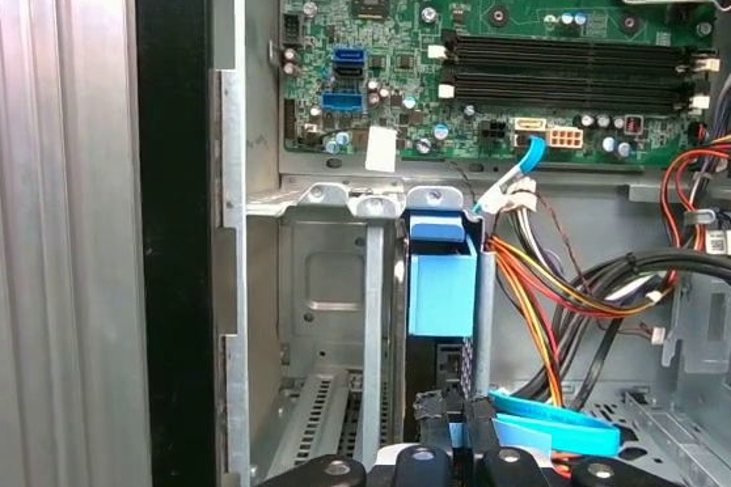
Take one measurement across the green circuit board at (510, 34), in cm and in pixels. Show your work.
Actual size: about 24.5 cm
Edge pixels: (285, 28), (711, 40)
Size in pixels = sqrt((711 - 285)^2 + (40 - 28)^2) = 426 px
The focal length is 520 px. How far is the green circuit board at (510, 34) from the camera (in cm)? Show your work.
Depth = focal length * actual size / size in pixels = 520 * 24.5 / 426 = 29.9 cm
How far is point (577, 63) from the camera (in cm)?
29.6
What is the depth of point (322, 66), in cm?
29.4
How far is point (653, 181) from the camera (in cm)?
32.0
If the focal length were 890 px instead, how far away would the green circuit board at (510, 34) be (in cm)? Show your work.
Depth = focal length * actual size / size in pixels = 890 * 24.5 / 426 = 51.2 cm
